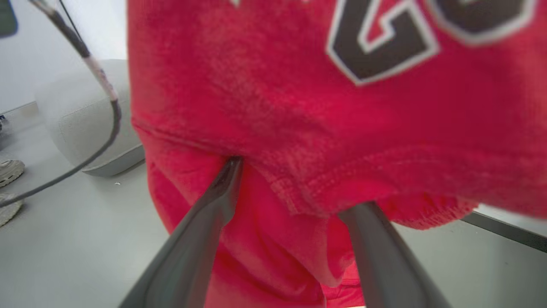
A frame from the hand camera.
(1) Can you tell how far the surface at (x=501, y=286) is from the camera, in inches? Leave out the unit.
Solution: 17.1
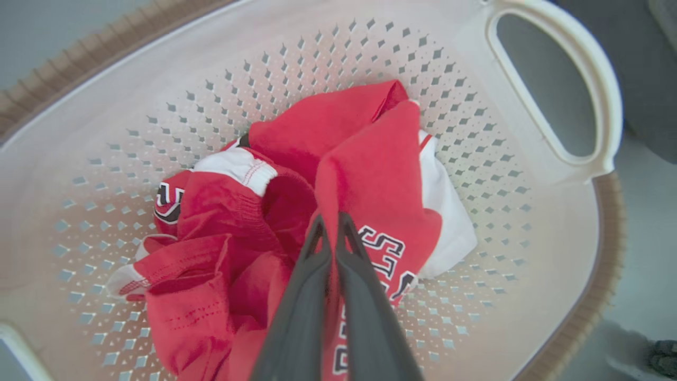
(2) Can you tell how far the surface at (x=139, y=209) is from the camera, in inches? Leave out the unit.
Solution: 7.2
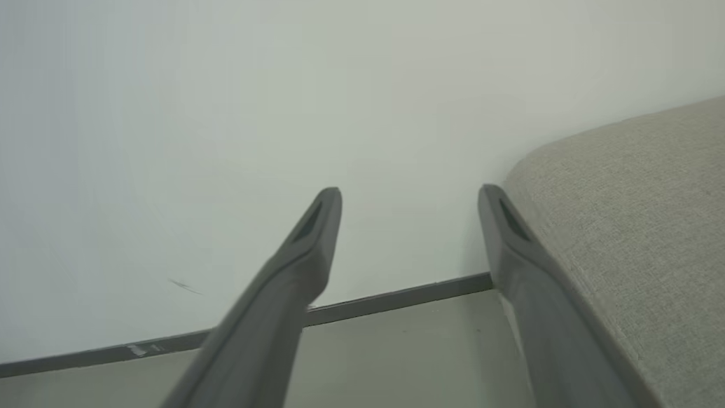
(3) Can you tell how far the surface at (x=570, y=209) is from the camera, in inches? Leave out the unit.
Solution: 11.2
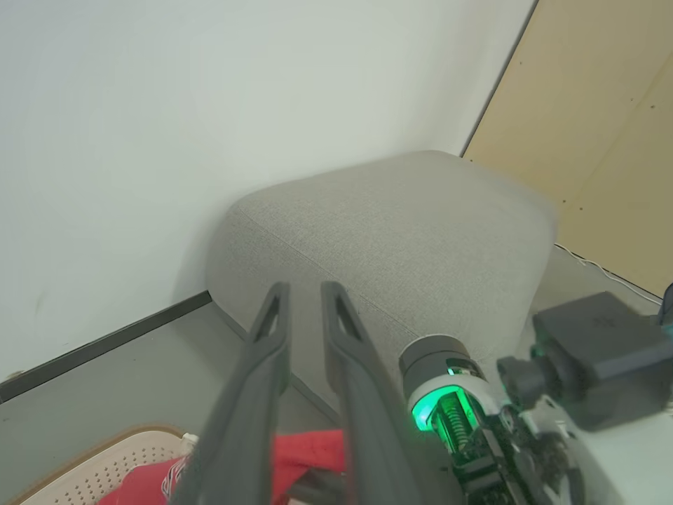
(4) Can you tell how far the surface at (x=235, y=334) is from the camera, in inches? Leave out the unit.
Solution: 30.6
